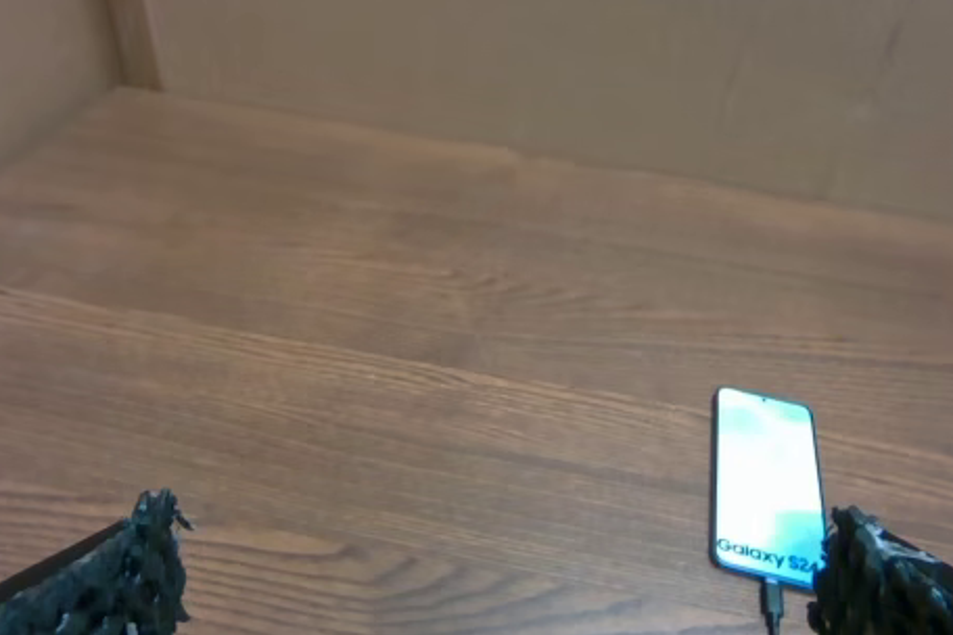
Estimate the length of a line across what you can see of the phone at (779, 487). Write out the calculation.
True size ≈ 7.9 cm
Endpoints: (714, 486), (822, 488)
Apparent size = √((822 - 714)² + (488 - 486)²) = 108 px
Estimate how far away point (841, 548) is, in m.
0.09
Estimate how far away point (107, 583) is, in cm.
7.9
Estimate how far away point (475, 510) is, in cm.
44.4
